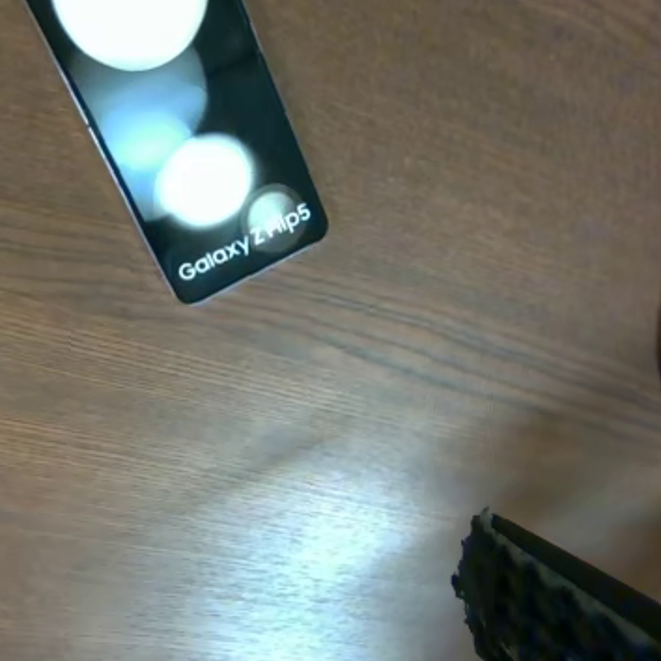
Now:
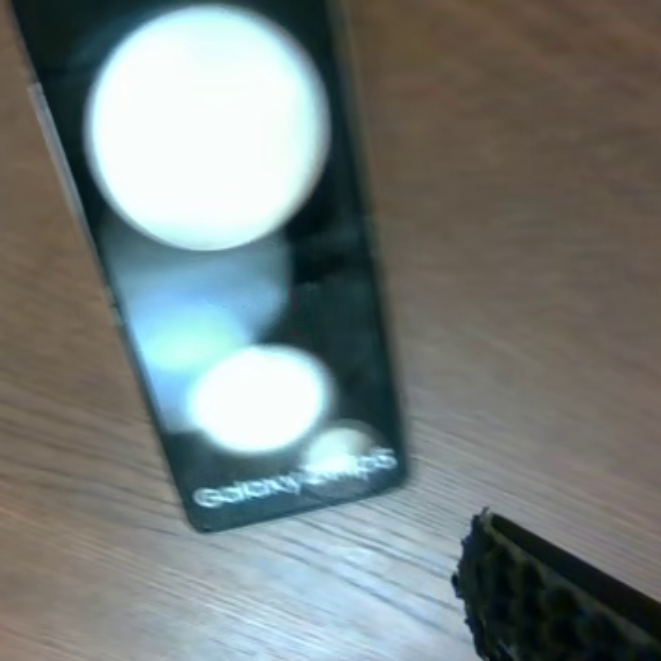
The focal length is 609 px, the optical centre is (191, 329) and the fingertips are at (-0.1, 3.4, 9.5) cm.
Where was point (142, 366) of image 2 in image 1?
[118, 170]
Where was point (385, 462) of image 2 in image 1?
[303, 214]
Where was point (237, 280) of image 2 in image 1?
[172, 88]
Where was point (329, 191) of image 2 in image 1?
[214, 11]
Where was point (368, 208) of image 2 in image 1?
[246, 19]
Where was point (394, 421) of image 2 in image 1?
[304, 179]
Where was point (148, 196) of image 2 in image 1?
[98, 34]
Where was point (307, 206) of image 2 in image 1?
[202, 24]
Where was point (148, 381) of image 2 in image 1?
[124, 182]
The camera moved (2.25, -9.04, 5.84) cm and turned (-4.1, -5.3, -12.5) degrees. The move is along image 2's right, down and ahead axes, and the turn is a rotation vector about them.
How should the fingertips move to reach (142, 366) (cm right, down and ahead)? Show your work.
Match in image 1: (118, 170)
Lens distortion: small
Corrected for the turn = (118, 170) rotated by (4.1, 5.3, 12.5) degrees = (215, 117)
Shift in y = 117 − 366 = -249 px
Pixels from centre = 117 − 329 = -212 px
Depth = (focal length × move down − pixels from centre × move ahead) / shift = (609 × (-9.04) − (-212) × 5.84) / (-249) = (-5505.36 − (-1238.08)) / (-249) = -4267.28 / (-249) = 17.1 cm
Right of the camera = (x − centre x) × depth / focal length = (142 − 191) × 17.1 / 609 = -1.4 cm
Down from the camera = (y − centre y) × depth / focal length = (366 − 329) × 17.1 / 609 = 1.0 cm
From the fingertips = (right, down, depth) − fingertips = (-1.4, 1.0, 17.1) − (-0.1, 3.4, 9.5) = (-1.3, -2.4, 7.6) cm
Between the fingers? no
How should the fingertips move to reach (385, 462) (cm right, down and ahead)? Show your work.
Match in image 1: (303, 214)
Lens distortion: small
Corrected for the turn = (303, 214) rotated by (4.1, 5.3, 12.5) degrees = (392, 200)
Shift in y = 200 − 462 = -262 px
Pixels from centre = 200 − 329 = -129 px
Depth = (focal length × move down − pixels from centre × move ahead) / shift = (609 × (-9.04) − (-129) × 5.84) / (-262) = (-5505.36 − (-753.36)) / (-262) = -4752 / (-262) = 18.1 cm
Right of the camera = (x − centre x) × depth / focal length = (385 − 191) × 18.1 / 609 = 5.8 cm
Down from the camera = (y − centre y) × depth / focal length = (462 − 329) × 18.1 / 609 = 4.0 cm
From the fingertips = (right, down, depth) − fingertips = (5.8, 4.0, 18.1) − (-0.1, 3.4, 9.5) = (5.9, 0.6, 8.6) cm
Between the fingers? no
